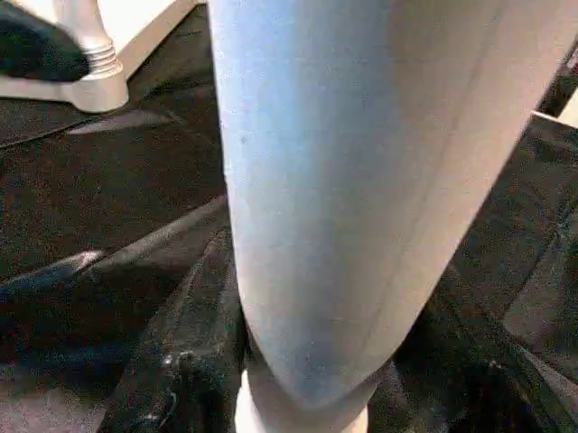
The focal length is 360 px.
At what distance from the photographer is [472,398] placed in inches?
2.51

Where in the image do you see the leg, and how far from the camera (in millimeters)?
[342,179], 45 millimeters

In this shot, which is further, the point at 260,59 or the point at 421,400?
the point at 421,400

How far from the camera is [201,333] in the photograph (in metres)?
0.063

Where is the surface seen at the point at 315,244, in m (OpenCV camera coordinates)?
(0.004, 0.003, 0.052)

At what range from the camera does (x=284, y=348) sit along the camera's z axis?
71mm

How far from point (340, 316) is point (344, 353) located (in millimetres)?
12

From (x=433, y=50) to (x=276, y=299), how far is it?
44mm

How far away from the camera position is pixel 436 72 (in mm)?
37

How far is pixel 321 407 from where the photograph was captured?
3.31 inches

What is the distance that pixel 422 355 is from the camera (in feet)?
0.244

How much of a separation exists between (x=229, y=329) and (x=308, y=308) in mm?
16

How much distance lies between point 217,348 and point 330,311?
0.067ft

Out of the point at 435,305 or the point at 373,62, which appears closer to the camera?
the point at 373,62

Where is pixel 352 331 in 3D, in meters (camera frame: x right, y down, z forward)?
(0.011, 0.020, 0.065)

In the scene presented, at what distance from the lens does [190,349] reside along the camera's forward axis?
60mm

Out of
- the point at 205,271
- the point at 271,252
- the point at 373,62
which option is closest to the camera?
the point at 373,62

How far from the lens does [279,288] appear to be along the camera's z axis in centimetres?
6.1
